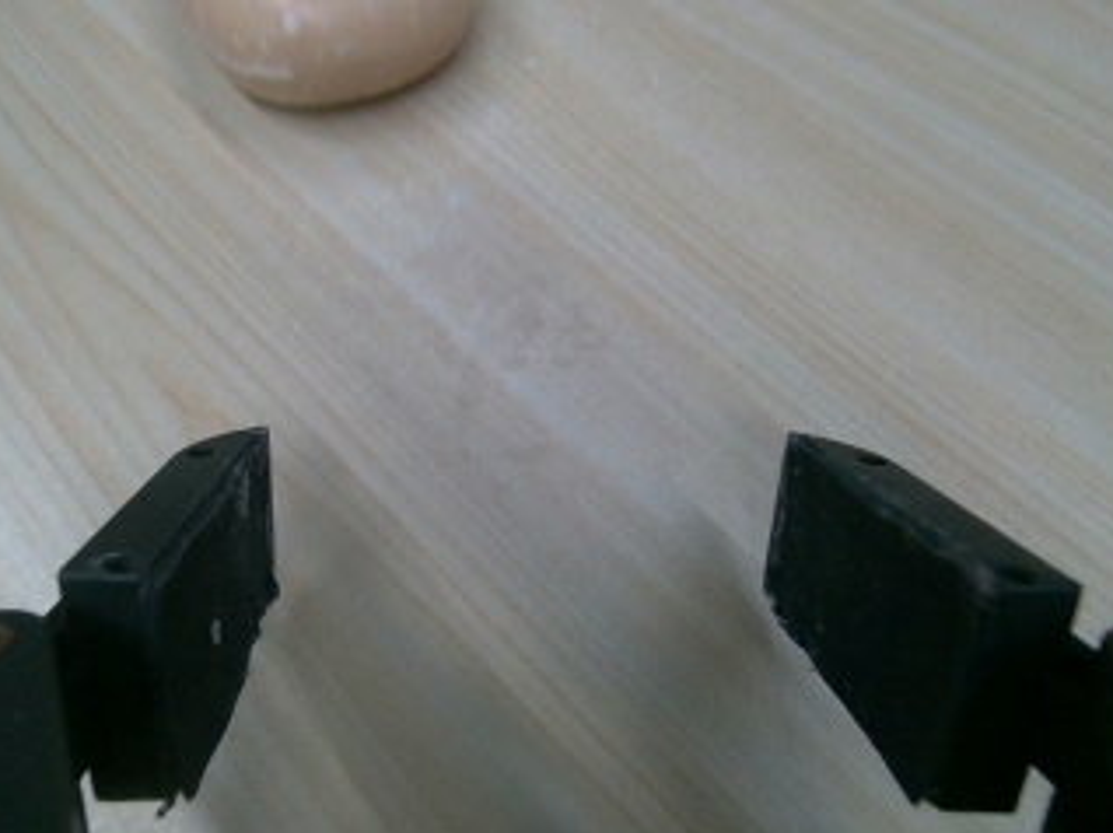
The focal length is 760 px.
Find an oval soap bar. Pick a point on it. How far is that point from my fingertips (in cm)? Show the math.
Where the fingertips would meet: at (506, 463), depth ~ 11.2 cm
Oval soap bar: at (316, 54), depth ~ 12.8 cm
Forward = object depth - fingertip depth = 12.8 - 11.2 = 1.6 cm
Right of the fingertips ~ -3.1 cm
Down from the fingertips ~ -6.8 cm
Distance = sqrt(forward**2 + right**2 + down**2) = sqrt(1.6**2 + (-3.1)**2 + (-6.8)**2) = 7.6 cm
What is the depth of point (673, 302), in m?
0.13
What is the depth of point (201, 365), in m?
0.12
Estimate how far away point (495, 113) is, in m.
0.14
